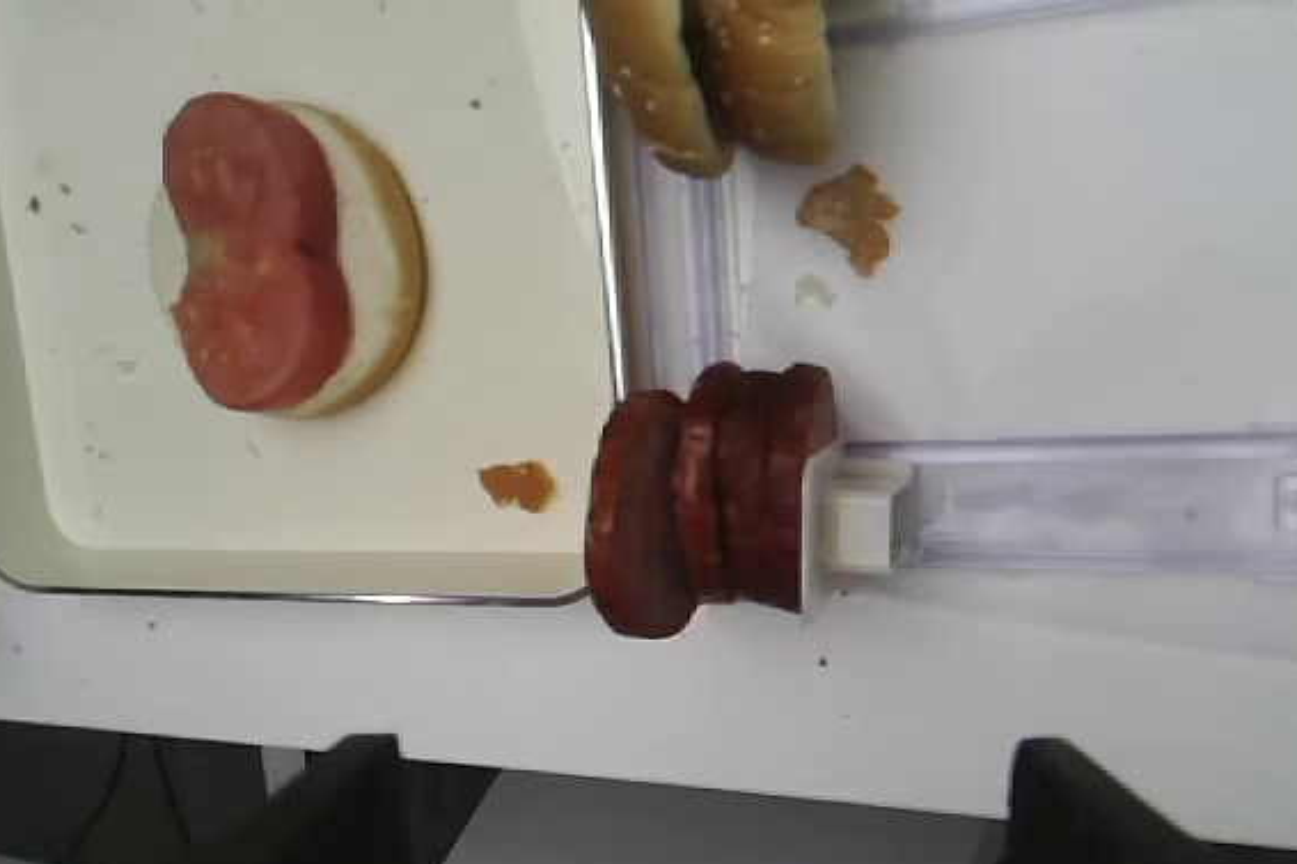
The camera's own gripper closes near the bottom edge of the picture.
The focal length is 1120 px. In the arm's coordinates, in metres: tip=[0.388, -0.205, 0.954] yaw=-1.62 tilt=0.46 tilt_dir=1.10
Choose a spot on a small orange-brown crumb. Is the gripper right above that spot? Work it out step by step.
Small orange-brown crumb: pixel (523, 482)
Going straight down, the gripper lands at: (1004, 514)
Gap right in the picture ≈ -0.141 m
Gap up in the picture ≈ -0.001 m
Picture right, in the arm's axes = (cos(yaw), sin(yaw)) = (cos(-1.62), sin(-1.62)) = (-0.049, -0.999)
Picture up, in the arm's axes = (-sin(yaw), cos(yaw)) = (0.999, -0.049)
Move = gap right * picture right + gap up * picture up = -0.141 * (-0.049, -0.999) + (-0.001) * (0.999, -0.049) = (0.006, 0.141) m
New position = tip + move = (0.388, -0.205) + (0.006, 0.141) = (0.394, -0.064) m
Length of the move = sqrt(0.006^2 + 0.141^2) = 0.141 m
Lined up (within 0.02 m)? 0.141 >= 0.02, so no
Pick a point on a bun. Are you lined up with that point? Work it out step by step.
Bun: pixel (761, 46)
Going straight down, the gripper lands at: (1004, 514)
Gap right in the picture ≈ -0.041 m
Gap up in the picture ≈ 0.103 m
Picture right, in the arm's axes = (cos(yaw), sin(yaw)) = (cos(-1.62), sin(-1.62)) = (-0.049, -0.999)
Picture up, in the arm's axes = (-sin(yaw), cos(yaw)) = (0.999, -0.049)
Move = gap right * picture right + gap up * picture up = -0.041 * (-0.049, -0.999) + 0.103 * (0.999, -0.049) = (0.105, 0.036) m
New position = tip + move = (0.388, -0.205) + (0.105, 0.036) = (0.493, -0.169) m
Length of the move = sqrt(0.105^2 + 0.036^2) = 0.111 m
Lined up (within 0.02 m)? 0.111 >= 0.02, so no
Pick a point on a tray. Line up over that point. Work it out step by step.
Tray: pixel (115, 482)
Going straight down, the gripper lands at: (1004, 514)
Gap right in the picture ≈ -0.303 m
Gap up in the picture ≈ -0.013 m, ignoring height (the point only appears above the landing spot because of the viewpoint)
Picture right, in the arm's axes = (cos(yaw), sin(yaw)) = (cos(-1.62), sin(-1.62)) = (-0.049, -0.999)
Picture up, in the arm's axes = (-sin(yaw), cos(yaw)) = (0.999, -0.049)
Move = gap right * picture right + gap up * picture up = -0.303 * (-0.049, -0.999) + (-0.013) * (0.999, -0.049) = (0.002, 0.303) m
New position = tip + move = (0.388, -0.205) + (0.002, 0.303) = (0.390, 0.098) m
Length of the move = sqrt(0.002^2 + 0.303^2) = 0.303 m
Already lined up (within 0.02 m)? 0.303 >= 0.02, so no
